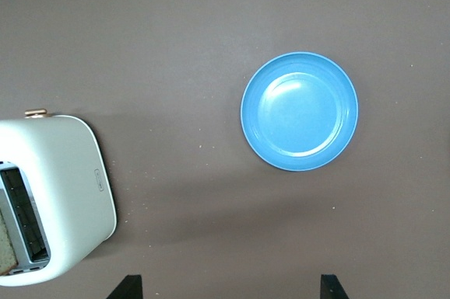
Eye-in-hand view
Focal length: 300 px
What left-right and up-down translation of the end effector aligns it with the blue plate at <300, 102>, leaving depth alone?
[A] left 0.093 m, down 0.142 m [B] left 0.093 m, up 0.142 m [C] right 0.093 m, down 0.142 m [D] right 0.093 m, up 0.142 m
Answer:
[D] right 0.093 m, up 0.142 m
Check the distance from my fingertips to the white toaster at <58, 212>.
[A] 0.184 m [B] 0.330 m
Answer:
[B] 0.330 m
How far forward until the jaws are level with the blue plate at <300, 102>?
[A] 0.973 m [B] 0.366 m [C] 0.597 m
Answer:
[B] 0.366 m
